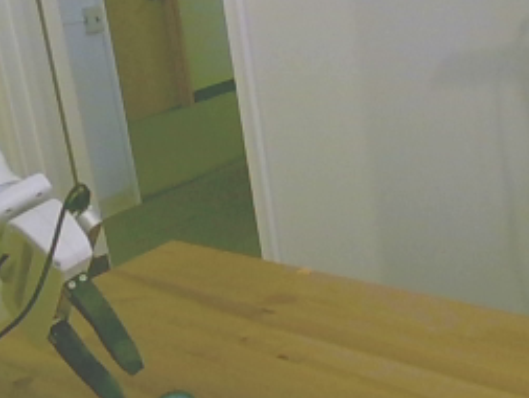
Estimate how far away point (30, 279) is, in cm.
77.6
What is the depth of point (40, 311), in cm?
79.2
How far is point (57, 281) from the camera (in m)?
0.736
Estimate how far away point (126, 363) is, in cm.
73.3
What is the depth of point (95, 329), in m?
0.737
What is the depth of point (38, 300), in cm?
78.4
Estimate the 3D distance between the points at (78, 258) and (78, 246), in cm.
1.1
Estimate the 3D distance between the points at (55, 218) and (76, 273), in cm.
5.4
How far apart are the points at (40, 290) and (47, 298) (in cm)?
1.0
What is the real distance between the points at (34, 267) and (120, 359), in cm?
11.7
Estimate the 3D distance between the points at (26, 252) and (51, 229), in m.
0.055
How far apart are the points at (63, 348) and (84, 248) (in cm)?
14.5
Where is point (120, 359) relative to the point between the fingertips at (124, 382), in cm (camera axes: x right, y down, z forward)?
0.4, -3.2, -3.9
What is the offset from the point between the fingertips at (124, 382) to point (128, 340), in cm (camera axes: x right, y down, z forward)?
1.0, -4.6, -2.9
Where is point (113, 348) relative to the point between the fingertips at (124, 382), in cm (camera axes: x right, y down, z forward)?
-0.1, -4.1, -3.8
